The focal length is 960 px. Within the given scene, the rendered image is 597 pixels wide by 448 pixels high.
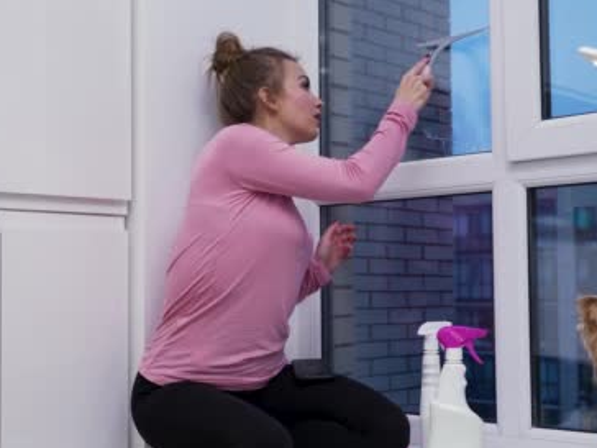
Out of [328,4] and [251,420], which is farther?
[328,4]

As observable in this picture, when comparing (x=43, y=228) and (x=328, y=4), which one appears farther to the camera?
(x=328, y=4)

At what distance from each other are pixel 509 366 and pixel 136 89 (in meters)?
0.93

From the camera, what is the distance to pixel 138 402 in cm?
178

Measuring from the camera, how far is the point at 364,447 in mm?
1761

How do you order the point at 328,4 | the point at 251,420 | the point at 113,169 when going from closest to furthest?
the point at 251,420 < the point at 113,169 < the point at 328,4

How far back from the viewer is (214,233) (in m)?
1.84

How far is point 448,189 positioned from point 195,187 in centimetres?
52

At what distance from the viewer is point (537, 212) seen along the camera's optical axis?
1869mm

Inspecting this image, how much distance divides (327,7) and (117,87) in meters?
0.59

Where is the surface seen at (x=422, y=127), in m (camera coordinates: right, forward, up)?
(0.27, 2.07, 0.21)

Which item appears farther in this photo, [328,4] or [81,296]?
[328,4]

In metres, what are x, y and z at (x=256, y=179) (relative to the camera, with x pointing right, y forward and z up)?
(-0.08, 1.84, 0.08)

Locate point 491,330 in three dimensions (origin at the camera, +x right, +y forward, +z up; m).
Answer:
(0.39, 1.92, -0.22)

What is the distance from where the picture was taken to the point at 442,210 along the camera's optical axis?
2.04 metres

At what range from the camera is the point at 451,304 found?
79.3 inches

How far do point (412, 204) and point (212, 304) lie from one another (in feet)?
1.76

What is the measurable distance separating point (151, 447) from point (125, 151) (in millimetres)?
582

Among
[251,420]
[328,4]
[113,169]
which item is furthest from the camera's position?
[328,4]

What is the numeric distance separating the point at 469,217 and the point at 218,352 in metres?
0.59

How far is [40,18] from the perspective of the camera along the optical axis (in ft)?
5.95

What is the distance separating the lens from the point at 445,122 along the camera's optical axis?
203 centimetres

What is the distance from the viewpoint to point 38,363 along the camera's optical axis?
5.85ft
